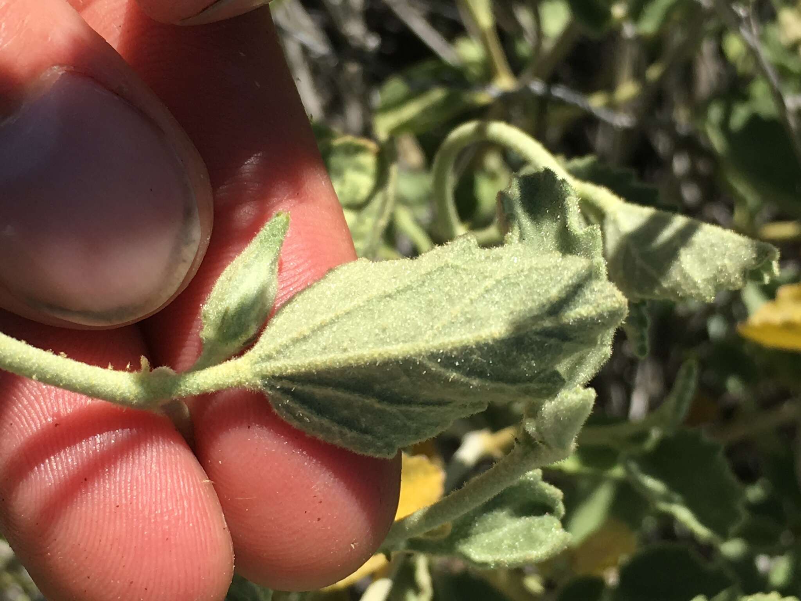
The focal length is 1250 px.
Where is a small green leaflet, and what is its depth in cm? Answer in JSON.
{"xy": [443, 331], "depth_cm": 8.5}
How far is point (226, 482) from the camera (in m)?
0.10
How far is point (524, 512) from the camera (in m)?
0.10
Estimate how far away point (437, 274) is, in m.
0.09
